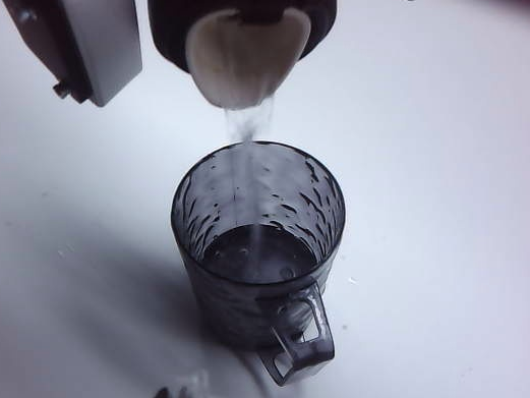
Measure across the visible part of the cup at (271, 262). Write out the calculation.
Real size ≈ 6.3 cm
Edge pixels: (181, 256), (330, 267)
Size in pixels = √((330 - 181)² + (267 - 256)²) = 149 px
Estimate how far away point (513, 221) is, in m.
0.299
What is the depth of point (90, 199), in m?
0.334
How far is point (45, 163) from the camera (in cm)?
35.5
